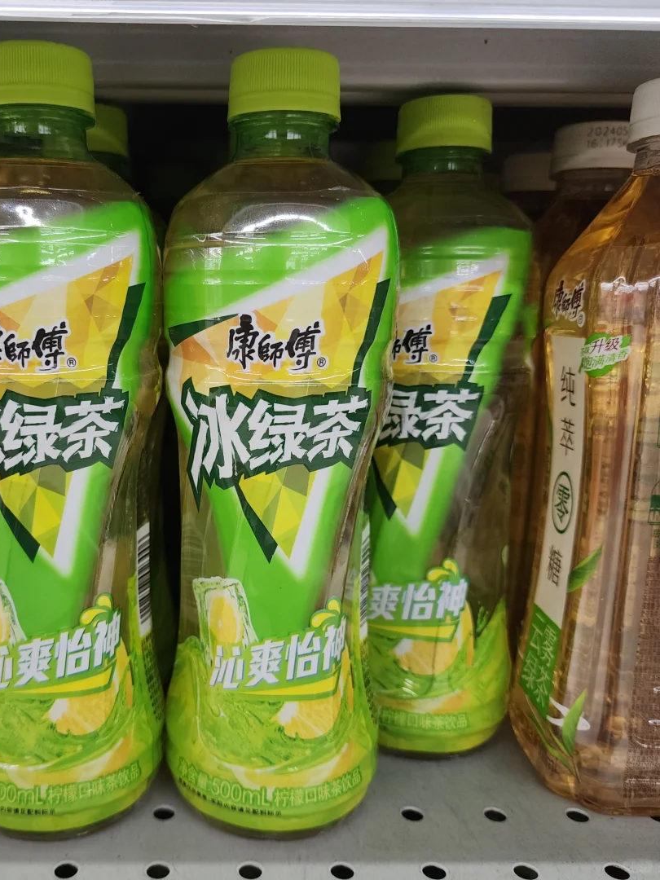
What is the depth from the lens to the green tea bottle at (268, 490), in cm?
23.5
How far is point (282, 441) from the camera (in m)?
0.201
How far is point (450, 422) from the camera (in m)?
0.245
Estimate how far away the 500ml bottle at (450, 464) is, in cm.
27.8
